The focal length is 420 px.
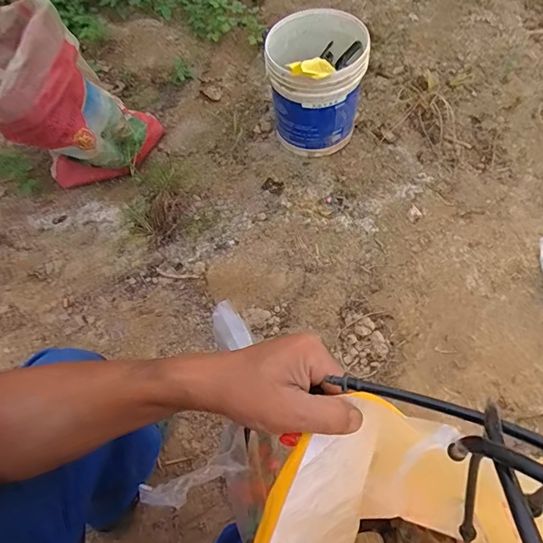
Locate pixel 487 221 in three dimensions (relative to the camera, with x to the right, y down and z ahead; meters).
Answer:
(0.542, -0.127, 1.055)

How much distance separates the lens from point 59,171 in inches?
42.45

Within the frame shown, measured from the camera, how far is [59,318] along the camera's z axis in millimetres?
953

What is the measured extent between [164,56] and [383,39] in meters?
0.744

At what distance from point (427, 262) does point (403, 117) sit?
48.1 centimetres

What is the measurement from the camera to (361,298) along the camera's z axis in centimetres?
99.7

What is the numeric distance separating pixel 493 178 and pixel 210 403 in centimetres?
112.8

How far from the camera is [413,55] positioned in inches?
54.98

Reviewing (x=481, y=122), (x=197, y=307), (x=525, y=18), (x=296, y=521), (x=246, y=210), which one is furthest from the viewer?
(x=525, y=18)

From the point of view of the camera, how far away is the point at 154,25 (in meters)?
1.334

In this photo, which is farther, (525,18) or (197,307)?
(525,18)

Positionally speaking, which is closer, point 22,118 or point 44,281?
point 22,118

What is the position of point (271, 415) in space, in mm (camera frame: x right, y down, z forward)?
(0, 97, 282)

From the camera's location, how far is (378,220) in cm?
107.8

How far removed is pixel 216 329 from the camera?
0.411 m

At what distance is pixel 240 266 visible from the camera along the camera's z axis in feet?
3.328

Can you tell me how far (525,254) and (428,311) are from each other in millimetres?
288

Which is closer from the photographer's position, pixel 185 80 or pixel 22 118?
pixel 22 118

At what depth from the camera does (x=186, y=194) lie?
1.095 metres

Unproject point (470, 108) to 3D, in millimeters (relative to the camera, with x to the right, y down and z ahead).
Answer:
(596, -488, 1253)

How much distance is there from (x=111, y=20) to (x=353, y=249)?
104.9cm

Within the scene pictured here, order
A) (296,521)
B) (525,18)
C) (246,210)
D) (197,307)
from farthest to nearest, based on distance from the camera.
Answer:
(525,18), (246,210), (197,307), (296,521)

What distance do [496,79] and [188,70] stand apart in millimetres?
959
